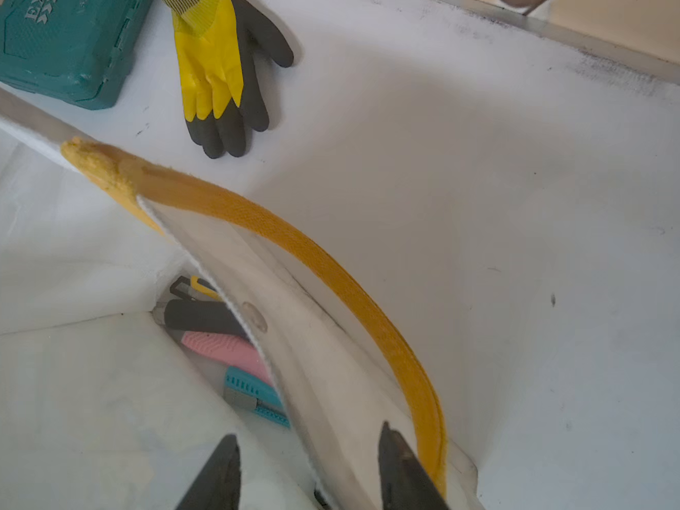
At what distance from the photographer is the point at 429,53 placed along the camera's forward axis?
0.378 m

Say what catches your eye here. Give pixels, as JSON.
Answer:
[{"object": "flat white fabric tote pouch", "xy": [17, 410]}]

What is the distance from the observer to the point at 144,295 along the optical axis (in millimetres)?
316

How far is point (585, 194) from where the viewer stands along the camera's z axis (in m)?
0.338

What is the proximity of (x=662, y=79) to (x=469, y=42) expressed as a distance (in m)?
0.171

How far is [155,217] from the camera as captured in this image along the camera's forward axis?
100 millimetres

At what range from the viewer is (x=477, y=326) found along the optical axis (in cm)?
32.2

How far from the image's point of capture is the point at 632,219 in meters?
0.332

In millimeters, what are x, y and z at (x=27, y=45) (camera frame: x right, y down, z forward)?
(-360, -225, 358)

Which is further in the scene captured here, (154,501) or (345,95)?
(345,95)

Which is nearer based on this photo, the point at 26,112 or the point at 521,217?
the point at 26,112

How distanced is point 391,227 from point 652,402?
24.2 centimetres

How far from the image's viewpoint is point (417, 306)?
0.329m

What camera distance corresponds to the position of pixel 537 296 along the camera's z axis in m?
0.324

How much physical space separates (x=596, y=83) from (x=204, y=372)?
17.96 inches

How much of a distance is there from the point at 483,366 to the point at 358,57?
1.038 feet

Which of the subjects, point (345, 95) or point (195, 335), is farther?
point (345, 95)

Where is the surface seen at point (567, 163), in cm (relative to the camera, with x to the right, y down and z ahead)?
(20.4, -7.7, 34.5)
